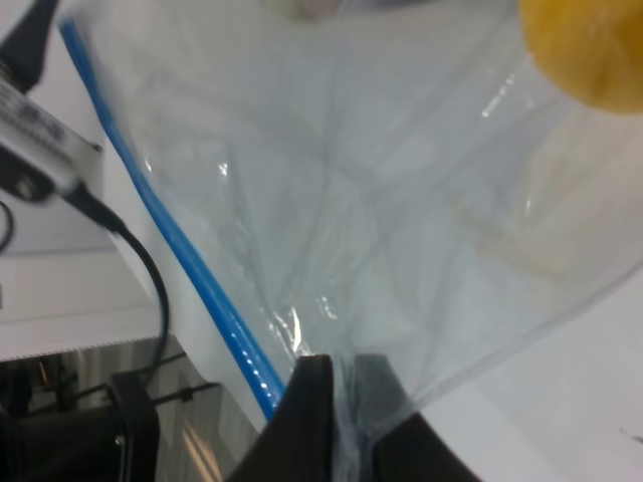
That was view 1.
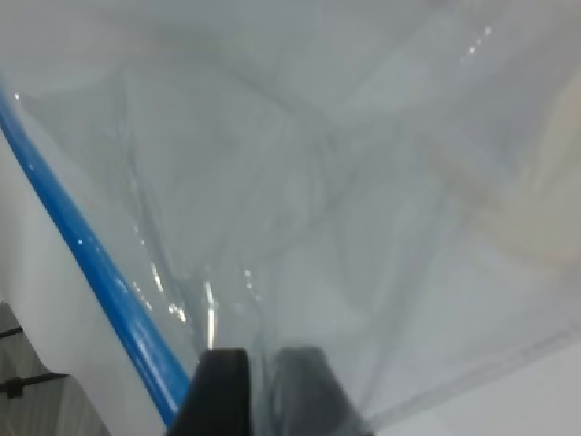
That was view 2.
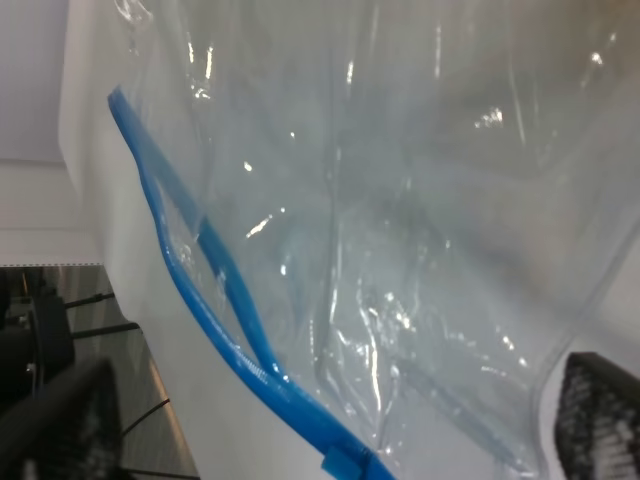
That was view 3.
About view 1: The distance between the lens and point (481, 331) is 0.292 m.
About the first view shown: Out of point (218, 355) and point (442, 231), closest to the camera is point (442, 231).
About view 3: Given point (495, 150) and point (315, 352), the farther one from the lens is point (315, 352).
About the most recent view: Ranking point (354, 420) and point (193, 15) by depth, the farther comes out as point (193, 15).
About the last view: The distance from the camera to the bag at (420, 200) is 0.216 m.
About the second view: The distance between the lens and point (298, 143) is 0.350 m.
